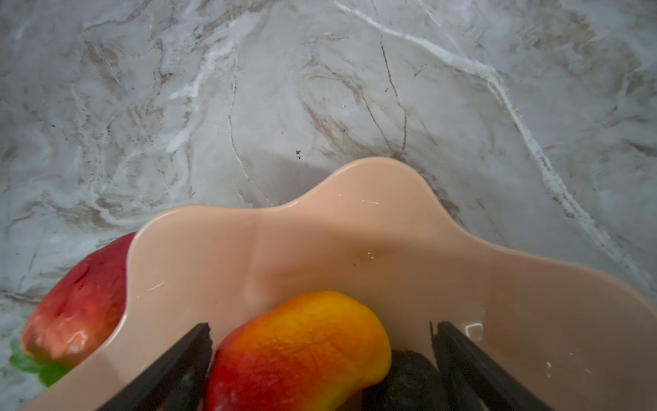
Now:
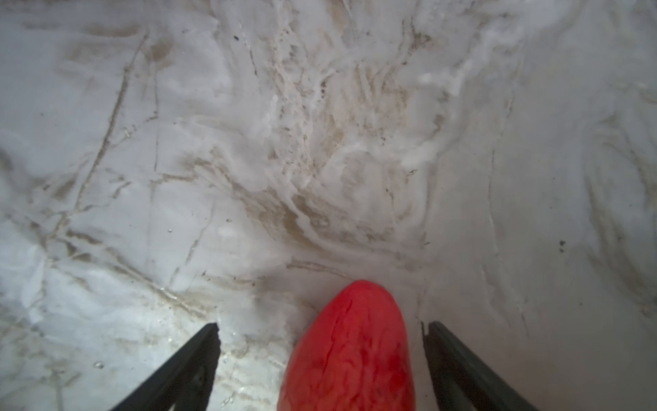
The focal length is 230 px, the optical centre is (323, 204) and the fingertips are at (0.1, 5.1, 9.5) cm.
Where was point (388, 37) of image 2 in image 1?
[145, 85]
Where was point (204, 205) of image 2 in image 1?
[39, 229]
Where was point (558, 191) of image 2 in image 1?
[285, 120]
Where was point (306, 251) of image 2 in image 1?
[108, 231]
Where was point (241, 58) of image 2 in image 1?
[57, 135]
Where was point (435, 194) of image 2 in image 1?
[193, 159]
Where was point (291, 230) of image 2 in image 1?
[96, 222]
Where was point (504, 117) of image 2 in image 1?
[232, 93]
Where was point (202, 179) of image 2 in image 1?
[37, 213]
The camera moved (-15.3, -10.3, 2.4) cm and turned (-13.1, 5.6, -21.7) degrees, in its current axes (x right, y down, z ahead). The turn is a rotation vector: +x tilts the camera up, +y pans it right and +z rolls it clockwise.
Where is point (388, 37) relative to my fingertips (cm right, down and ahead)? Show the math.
In image 1: (145, 85)
Lens distortion: small
Without the rotation = (145, 85) rotated by (13.1, -5.6, 21.7) degrees = (149, -94)
Shift in x = 149 - 388 = -239 px
Pixels from centre = 149 - 323 = -174 px
Depth = (focal length * move right - pixels from centre * move ahead) / shift = (230 * (-15.3) - (-174) * 2.4) / (-239) = (-3519 - (-417.6)) / (-239) = -3101.4 / (-239) = 13.0 cm
Right of the camera ≈ 3.6 cm
Down from the camera ≈ -8.8 cm
Offset = (right, down, depth) - fingertips = (3.6, -8.8, 13.0) - (0.1, 5.1, 9.5) = (3.5, -13.9, 3.5) cm
Between the fingers? no
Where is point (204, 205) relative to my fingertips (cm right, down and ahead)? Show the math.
In image 1: (39, 229)
Lens distortion: small
Without the rotation = (39, 229) rotated by (13.1, -5.6, 21.7) degrees = (-22, 42)
Shift in x = -22 - 204 = -226 px
Pixels from centre = -22 - 323 = -345 px
Depth = (focal length * move right - pixels from centre * move ahead) / shift = (230 * (-15.3) - (-345) * 2.4) / (-226) = (-3519 - (-828)) / (-226) = -2691 / (-226) = 11.9 cm
Right of the camera = (x - centre x) * depth / focal length = (204 - 323) * 11.9 / 230 = -6.2 cm
Down from the camera = (y - centre y) * depth / focal length = (205 - 204) * 11.9 / 230 = 0.1 cm
Offset = (right, down, depth) - fingertips = (-6.2, 0.1, 11.9) - (0.1, 5.1, 9.5) = (-6.3, -5.0, 2.4) cm
Between the fingers? no
